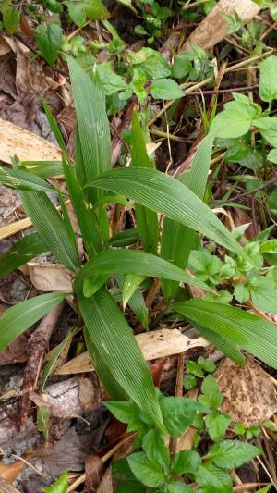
Looking at the picture, what's the actual width of the broad green leaf at (179, 231)?

1.4 inches

How wide should I open the fingers to get around the brown twig at (36, 359)?

0.7 inches

Straight-line distance, the brown twig at (36, 359) to the broad green leaf at (179, 231)?

8.5 inches

Give the true size of the brown twig at (36, 359) along its longest axis.

5.9 inches

